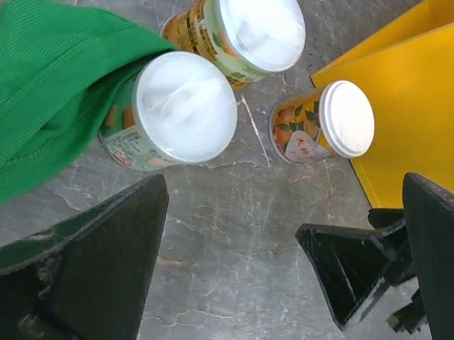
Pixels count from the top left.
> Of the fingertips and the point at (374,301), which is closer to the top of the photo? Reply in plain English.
The fingertips are nearer the top of the photo than the point at (374,301).
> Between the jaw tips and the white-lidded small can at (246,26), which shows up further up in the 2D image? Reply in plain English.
In the 2D image, the white-lidded small can at (246,26) appears further up.
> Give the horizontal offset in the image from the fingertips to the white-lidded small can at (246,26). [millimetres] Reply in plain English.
The left-right offset of the white-lidded small can at (246,26) with respect to the end effector is 24 millimetres left.
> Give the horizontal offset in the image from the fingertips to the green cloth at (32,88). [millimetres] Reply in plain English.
The left-right offset of the green cloth with respect to the end effector is 130 millimetres left.
